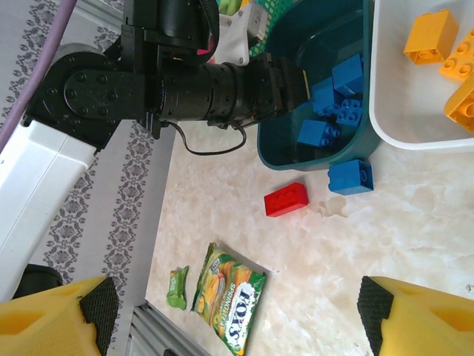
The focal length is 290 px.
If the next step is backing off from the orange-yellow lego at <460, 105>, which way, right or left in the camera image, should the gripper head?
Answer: left
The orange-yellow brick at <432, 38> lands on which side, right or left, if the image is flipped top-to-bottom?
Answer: right
